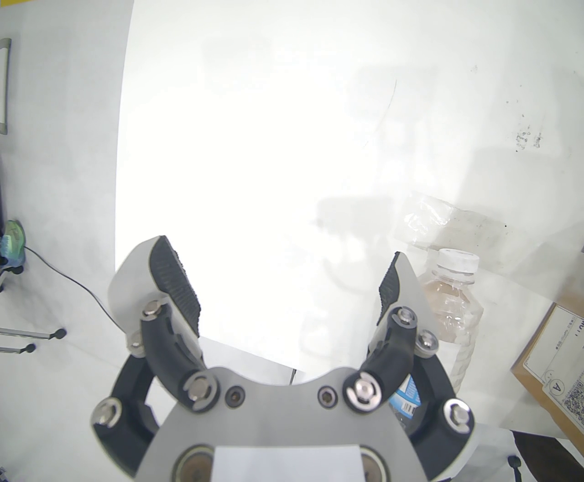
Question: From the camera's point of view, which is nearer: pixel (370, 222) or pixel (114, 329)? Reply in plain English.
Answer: The nearer to the camera, of pixel (370, 222) and pixel (114, 329), is pixel (370, 222).

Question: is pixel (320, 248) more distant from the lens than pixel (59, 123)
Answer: No.

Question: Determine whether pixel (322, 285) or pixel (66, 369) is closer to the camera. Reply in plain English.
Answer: Measured from the camera, the closer of pixel (322, 285) and pixel (66, 369) is pixel (322, 285).

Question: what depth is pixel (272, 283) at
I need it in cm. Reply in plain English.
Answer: The picture puts pixel (272, 283) at a depth of 25.2 centimetres.

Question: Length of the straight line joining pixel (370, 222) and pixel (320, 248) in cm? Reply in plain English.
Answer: The segment joining pixel (370, 222) and pixel (320, 248) has a length of 5.6 centimetres.

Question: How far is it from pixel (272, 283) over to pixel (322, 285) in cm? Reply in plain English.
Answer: The segment joining pixel (272, 283) and pixel (322, 285) has a length of 5.8 centimetres.

